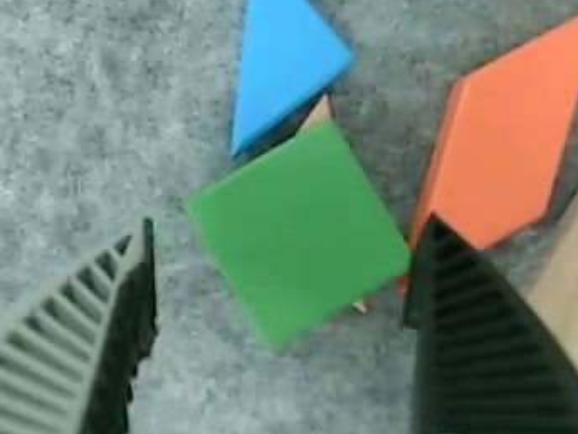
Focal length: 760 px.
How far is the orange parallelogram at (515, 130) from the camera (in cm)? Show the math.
Real size: about 2.4 cm
Edges: (446, 108), (565, 146)
Size in pixels = sqrt((565 - 446)^2 + (146 - 108)^2) = 125 px
Depth = focal length * real size / size in pixels = 760 * 2.4 / 125 = 14.6 cm
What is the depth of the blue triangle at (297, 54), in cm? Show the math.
Real size: about 2.2 cm
Edges: (241, 48), (351, 60)
Size in pixels = sqrt((351 - 241)^2 + (60 - 48)^2) = 111 px
Depth = focal length * real size / size in pixels = 760 * 2.2 / 111 = 15.1 cm
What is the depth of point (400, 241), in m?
0.142
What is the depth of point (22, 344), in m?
0.100
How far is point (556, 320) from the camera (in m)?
0.157
